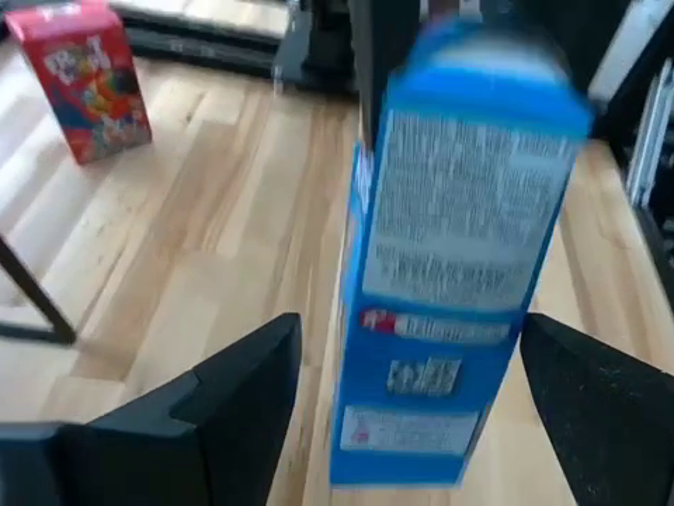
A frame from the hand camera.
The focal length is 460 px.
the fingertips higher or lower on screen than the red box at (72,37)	lower
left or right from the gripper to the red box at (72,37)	left
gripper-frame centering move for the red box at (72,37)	24 centimetres left, 10 centimetres up
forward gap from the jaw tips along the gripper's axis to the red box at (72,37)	28 centimetres
